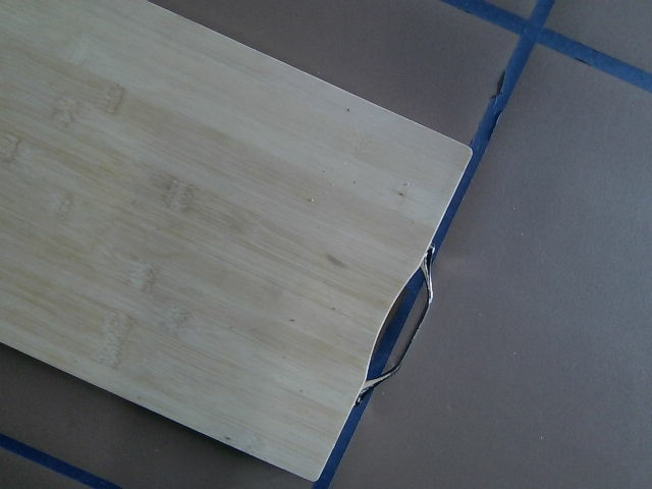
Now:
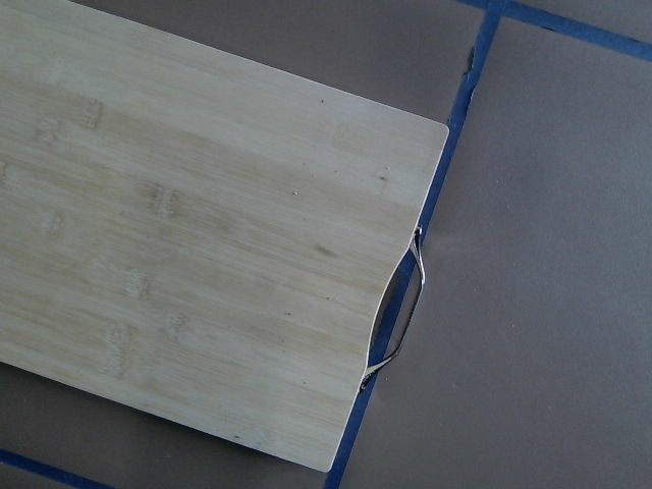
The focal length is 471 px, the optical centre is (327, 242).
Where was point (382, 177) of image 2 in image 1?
[400, 193]
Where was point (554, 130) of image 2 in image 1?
[576, 163]
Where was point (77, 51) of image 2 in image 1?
[104, 32]
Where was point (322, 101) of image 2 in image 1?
[348, 110]
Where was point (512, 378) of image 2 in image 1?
[508, 405]
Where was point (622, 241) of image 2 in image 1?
[631, 280]
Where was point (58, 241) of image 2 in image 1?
[65, 224]
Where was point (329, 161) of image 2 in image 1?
[349, 171]
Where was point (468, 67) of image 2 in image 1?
[497, 91]
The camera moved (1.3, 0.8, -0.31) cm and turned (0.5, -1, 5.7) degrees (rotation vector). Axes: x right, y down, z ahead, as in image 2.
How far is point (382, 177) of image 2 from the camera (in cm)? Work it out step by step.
In image 1: (400, 193)
Lens distortion: small
Without the rotation = (400, 193) rotated by (-0.5, 1, -5.7) degrees = (403, 190)
Shift in x = 403 - 382 = 21 px
Pixels from centre = 403 - 327 = 76 px
Depth = (focal length * move right - pixels from centre * move ahead) / shift = (471 * 1.3 - 76 * (-0.31)) / 21 = (612.3 - (-23.56)) / 21 = 635.86 / 21 = 30.3 cm
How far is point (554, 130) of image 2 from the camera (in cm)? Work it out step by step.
In image 1: (576, 163)
Lens distortion: small
Without the rotation = (576, 163) rotated by (-0.5, 1, -5.7) degrees = (577, 142)
Shift in x = 577 - 554 = 23 px
Pixels from centre = 577 - 327 = 250 px
Depth = (focal length * move right - pixels from centre * move ahead) / shift = (471 * 1.3 - 250 * (-0.31)) / 23 = (612.3 - (-77.5)) / 23 = 689.8 / 23 = 30.0 cm
